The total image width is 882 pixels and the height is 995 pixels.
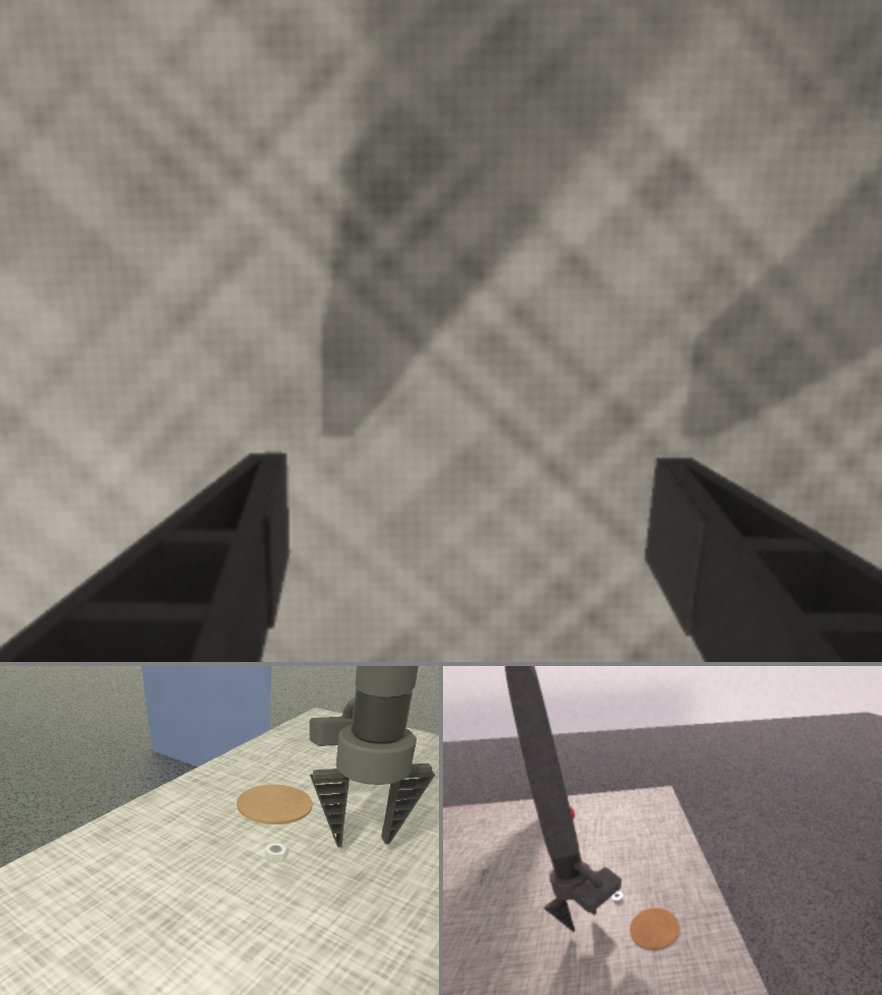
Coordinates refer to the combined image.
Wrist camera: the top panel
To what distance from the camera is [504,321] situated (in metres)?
0.103

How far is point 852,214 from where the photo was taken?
10.3 cm

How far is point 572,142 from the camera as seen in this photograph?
9.8 centimetres

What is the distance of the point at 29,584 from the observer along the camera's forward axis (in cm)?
10.9

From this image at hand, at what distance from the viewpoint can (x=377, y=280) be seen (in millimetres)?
101

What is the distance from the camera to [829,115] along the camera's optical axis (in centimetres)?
9.9

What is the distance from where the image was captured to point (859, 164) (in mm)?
101

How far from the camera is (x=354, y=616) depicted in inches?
4.49

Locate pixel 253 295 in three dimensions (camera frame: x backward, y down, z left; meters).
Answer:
(-0.100, -0.005, 0.024)

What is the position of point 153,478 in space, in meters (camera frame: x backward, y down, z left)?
(-0.106, 0.020, 0.040)

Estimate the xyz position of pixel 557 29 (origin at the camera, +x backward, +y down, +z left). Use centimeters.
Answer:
(-9.4, -3.6, -1.4)

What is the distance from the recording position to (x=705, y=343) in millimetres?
106
